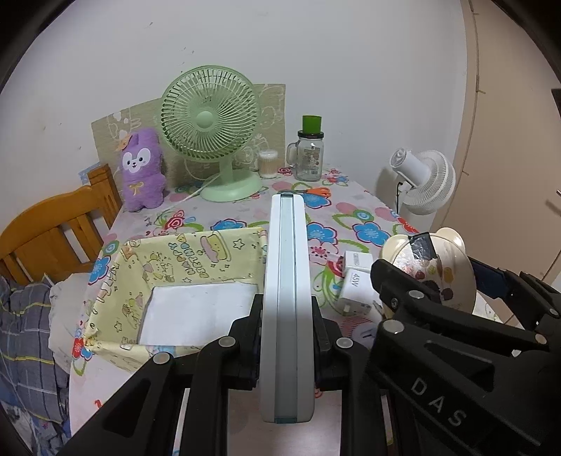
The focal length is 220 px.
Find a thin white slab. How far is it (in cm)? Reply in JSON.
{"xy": [287, 299], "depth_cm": 8.8}
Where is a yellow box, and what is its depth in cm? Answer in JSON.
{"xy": [175, 266], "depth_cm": 26.7}
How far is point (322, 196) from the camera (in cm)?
52.6
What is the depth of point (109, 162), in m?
0.457
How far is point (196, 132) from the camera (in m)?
0.357
